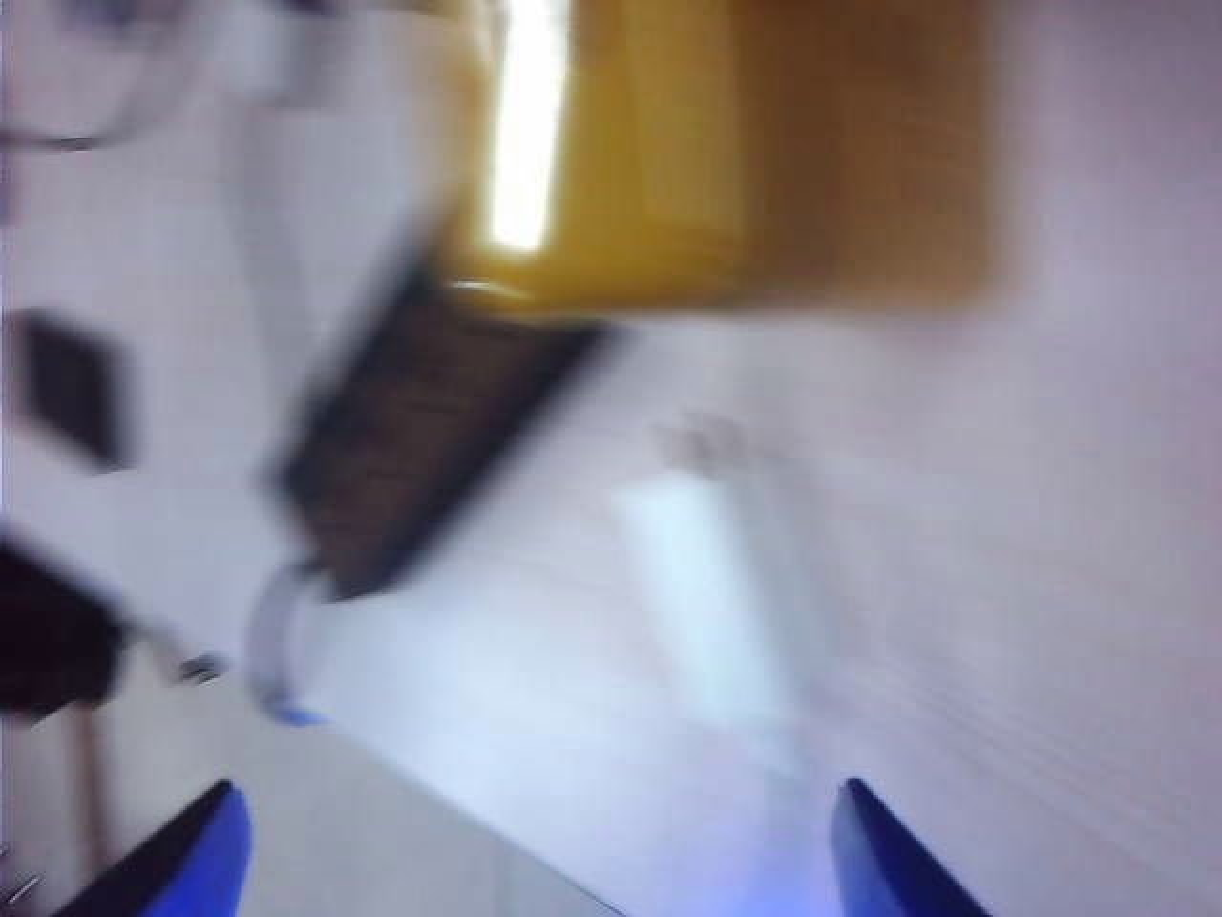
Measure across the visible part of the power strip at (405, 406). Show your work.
True size ≈ 6.9 cm
Endpoints: (351, 360), (488, 477)
Size in the image = √((488 − 351)² + (477 − 360)²) = 180 px
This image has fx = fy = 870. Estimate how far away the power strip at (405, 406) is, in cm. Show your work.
Distance = focal length × true size / size in the image = 870 × 6.9 / 180 = 33.4 cm
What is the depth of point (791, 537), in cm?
26.5
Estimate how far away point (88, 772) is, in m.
2.983
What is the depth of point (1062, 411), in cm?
21.3
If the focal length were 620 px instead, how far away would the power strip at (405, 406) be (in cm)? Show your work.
Distance = focal length × true size / size in the image = 620 × 6.9 / 180 = 23.8 cm
